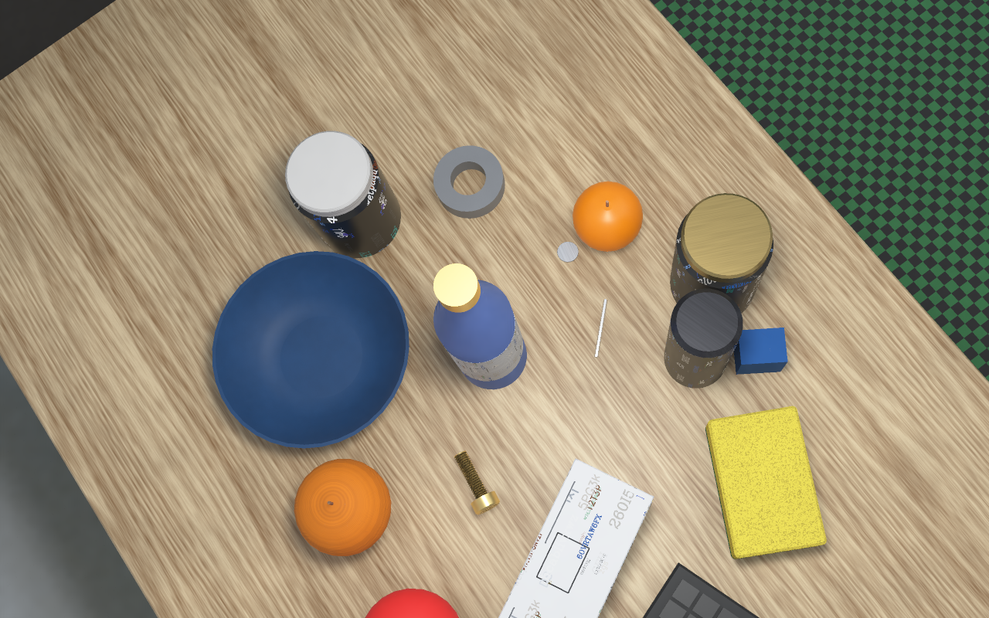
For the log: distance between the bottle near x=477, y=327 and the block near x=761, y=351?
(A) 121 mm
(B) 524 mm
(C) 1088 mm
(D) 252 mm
D
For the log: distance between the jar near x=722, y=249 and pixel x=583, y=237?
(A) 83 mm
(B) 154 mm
B
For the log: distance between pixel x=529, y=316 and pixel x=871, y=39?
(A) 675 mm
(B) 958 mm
B
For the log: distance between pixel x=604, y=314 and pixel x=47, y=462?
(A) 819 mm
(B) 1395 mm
A
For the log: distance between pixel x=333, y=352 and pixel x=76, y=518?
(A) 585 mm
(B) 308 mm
A
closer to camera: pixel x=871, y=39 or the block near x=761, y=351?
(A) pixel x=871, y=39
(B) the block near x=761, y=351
B
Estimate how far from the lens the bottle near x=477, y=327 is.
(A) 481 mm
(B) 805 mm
B
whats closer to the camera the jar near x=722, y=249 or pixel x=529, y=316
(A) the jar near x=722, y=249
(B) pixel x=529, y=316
A
